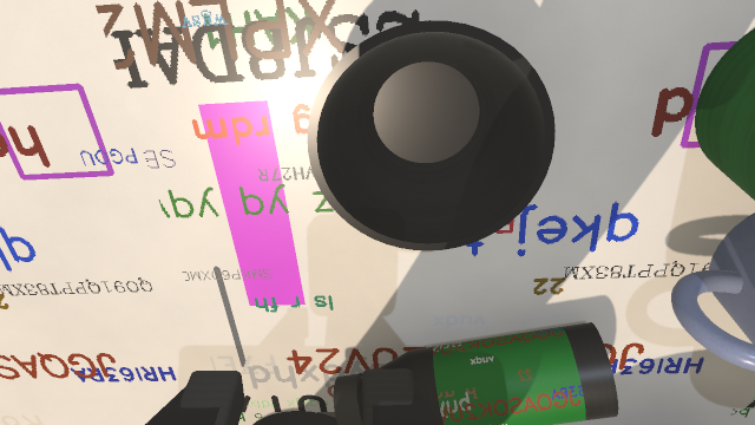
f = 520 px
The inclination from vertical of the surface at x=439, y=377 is 25°.
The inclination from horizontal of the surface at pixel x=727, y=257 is 90°.
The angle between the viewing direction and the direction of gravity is 30°.
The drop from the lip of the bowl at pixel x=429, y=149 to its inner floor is 3.7 centimetres.
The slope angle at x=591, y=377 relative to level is 41°.
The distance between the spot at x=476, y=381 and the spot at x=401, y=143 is 12.2 centimetres.
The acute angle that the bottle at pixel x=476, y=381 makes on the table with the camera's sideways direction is 15°.
